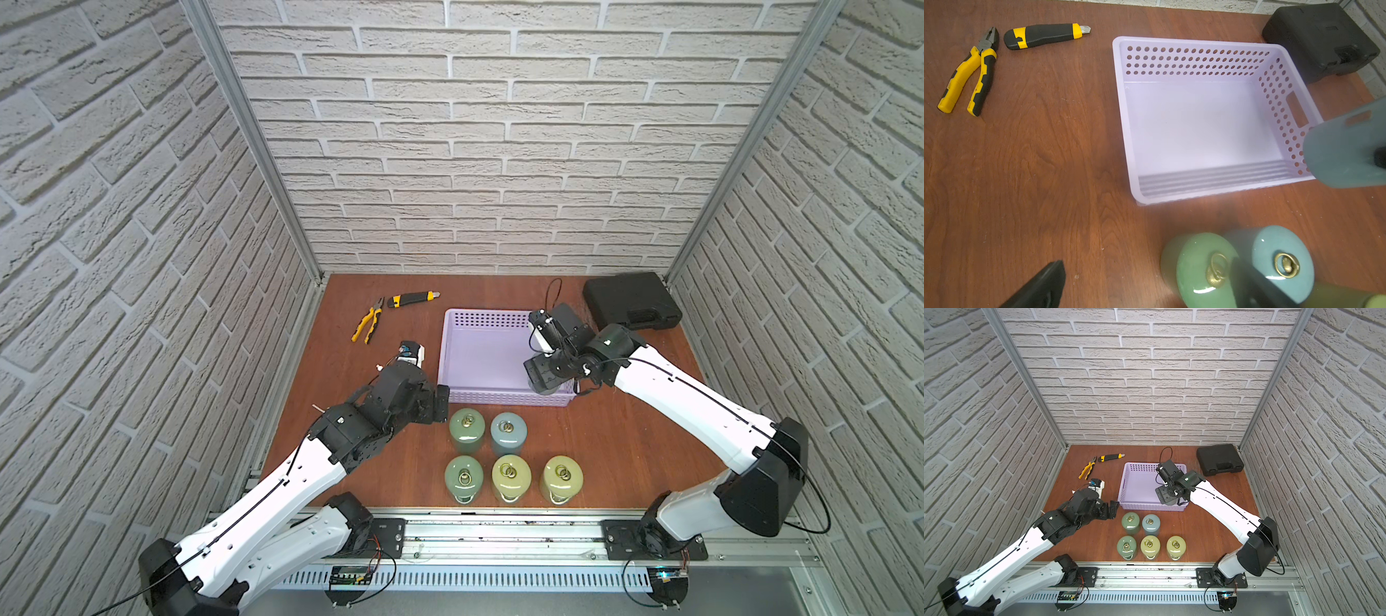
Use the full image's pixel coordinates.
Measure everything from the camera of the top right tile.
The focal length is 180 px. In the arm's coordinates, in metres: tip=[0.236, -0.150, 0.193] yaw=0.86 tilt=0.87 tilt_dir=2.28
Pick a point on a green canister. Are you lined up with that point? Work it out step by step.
Green canister: at (1203, 273)
Going straight down, the gripper lands at: (1127, 250)
Error right in the image: about 0.073 m
Error up in the image: about -0.018 m
Image right, in the arm's axes = (cos(yaw), sin(yaw)) = (cos(0.86), sin(0.86)) = (0.652, 0.758)
Image up, in the arm's axes = (-sin(yaw), cos(yaw)) = (-0.758, 0.652)
Move = error right * image right + error up * image up = 0.073 * (0.652, 0.758) + (-0.018) * (-0.758, 0.652) = (0.061, 0.044) m
New position = tip + move = (0.236, -0.150) + (0.061, 0.044) = (0.297, -0.106) m
Distance to move = sqrt(0.061^2 + 0.044^2) = 0.075 m
Lined up (within 0.02 m)? 0.075 >= 0.02, so no
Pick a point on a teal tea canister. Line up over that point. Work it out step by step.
Teal tea canister: at (1345, 149)
Going straight down, the gripper lands at: (1127, 250)
Error right in the image: about 0.191 m
Error up in the image: about 0.086 m
Image right, in the arm's axes = (cos(yaw), sin(yaw)) = (cos(0.86), sin(0.86)) = (0.652, 0.758)
Image up, in the arm's axes = (-sin(yaw), cos(yaw)) = (-0.758, 0.652)
Move = error right * image right + error up * image up = 0.191 * (0.652, 0.758) + 0.086 * (-0.758, 0.652) = (0.059, 0.201) m
New position = tip + move = (0.236, -0.150) + (0.059, 0.201) = (0.295, 0.051) m
Distance to move = sqrt(0.059^2 + 0.201^2) = 0.209 m
Lined up before moving (within 0.02 m)? 0.209 >= 0.02, so no
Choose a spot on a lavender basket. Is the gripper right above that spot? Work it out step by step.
Lavender basket: at (1201, 124)
Going straight down, the gripper lands at: (1127, 250)
Error right in the image: about 0.139 m
Error up in the image: about 0.213 m
Image right, in the arm's axes = (cos(yaw), sin(yaw)) = (cos(0.86), sin(0.86)) = (0.652, 0.758)
Image up, in the arm's axes = (-sin(yaw), cos(yaw)) = (-0.758, 0.652)
Move = error right * image right + error up * image up = 0.139 * (0.652, 0.758) + 0.213 * (-0.758, 0.652) = (-0.071, 0.244) m
New position = tip + move = (0.236, -0.150) + (-0.071, 0.244) = (0.165, 0.094) m
Distance to move = sqrt((-0.071)^2 + 0.244^2) = 0.254 m
Lined up (within 0.02 m)? 0.254 >= 0.02, so no
